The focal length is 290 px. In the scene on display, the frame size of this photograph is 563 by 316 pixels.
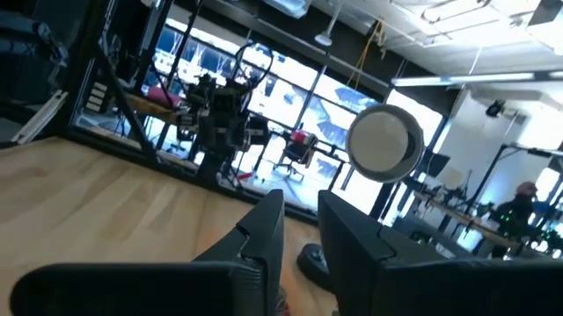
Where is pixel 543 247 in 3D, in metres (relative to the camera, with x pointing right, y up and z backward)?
(2.700, -0.934, -2.912)

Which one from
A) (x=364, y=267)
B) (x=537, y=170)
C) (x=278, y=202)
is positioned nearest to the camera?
(x=364, y=267)

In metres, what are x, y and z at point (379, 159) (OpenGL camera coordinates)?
(0.156, -0.005, -0.450)

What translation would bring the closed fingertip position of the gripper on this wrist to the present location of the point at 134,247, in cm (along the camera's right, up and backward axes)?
(-22.0, -11.3, -29.9)

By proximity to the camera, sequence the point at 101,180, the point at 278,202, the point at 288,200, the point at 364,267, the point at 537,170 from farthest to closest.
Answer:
the point at 537,170 → the point at 288,200 → the point at 101,180 → the point at 278,202 → the point at 364,267

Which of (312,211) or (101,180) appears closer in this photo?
(101,180)

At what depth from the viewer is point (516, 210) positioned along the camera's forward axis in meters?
3.144

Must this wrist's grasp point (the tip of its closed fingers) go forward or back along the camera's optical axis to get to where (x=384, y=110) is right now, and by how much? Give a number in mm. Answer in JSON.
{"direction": "forward", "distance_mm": 338}

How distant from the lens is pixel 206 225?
0.564 meters

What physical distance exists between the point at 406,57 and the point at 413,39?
0.545 metres

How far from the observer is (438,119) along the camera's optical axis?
16.169 feet

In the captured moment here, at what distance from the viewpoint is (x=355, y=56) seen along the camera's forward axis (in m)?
4.631

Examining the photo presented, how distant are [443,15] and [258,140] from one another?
3.946m

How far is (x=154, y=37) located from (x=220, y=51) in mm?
1676

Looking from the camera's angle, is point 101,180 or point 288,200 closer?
point 101,180

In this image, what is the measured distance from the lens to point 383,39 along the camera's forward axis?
4.551m

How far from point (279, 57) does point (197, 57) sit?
1.212 metres

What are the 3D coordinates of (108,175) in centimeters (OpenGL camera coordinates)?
(-35.3, -4.1, -58.7)

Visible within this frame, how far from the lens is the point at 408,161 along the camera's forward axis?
1.377 ft

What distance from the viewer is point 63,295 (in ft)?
0.112

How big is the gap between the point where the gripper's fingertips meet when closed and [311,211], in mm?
792

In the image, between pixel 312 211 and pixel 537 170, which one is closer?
pixel 312 211

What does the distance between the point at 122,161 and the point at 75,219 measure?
1.003 ft

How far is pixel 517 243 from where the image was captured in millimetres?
2800

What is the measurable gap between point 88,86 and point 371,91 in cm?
459.0

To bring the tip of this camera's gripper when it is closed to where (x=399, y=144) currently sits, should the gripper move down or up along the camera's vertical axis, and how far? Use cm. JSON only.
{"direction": "up", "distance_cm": 3.6}

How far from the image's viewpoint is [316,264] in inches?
21.14
